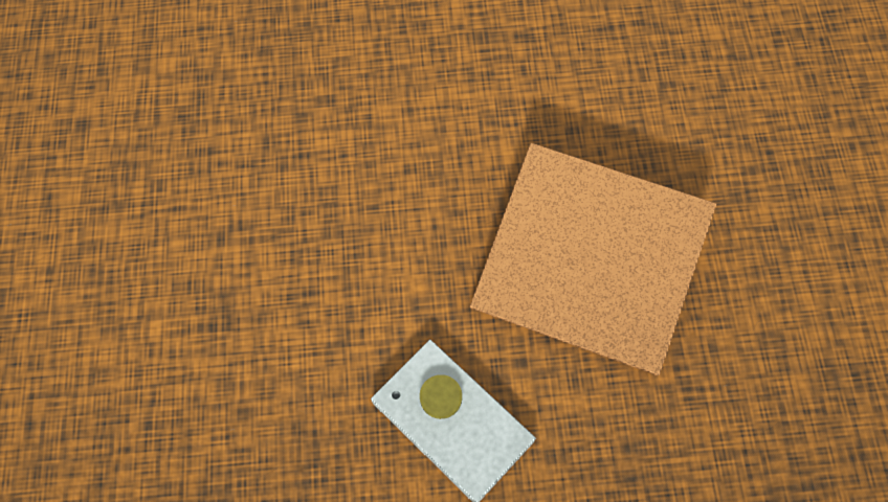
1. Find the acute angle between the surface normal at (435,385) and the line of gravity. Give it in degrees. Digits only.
0
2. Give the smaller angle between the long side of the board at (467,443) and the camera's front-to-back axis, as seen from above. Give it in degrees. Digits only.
43
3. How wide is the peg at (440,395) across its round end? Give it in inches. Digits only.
1
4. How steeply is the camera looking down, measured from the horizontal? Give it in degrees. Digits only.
68
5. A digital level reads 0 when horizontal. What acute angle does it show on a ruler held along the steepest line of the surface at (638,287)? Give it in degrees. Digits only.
12
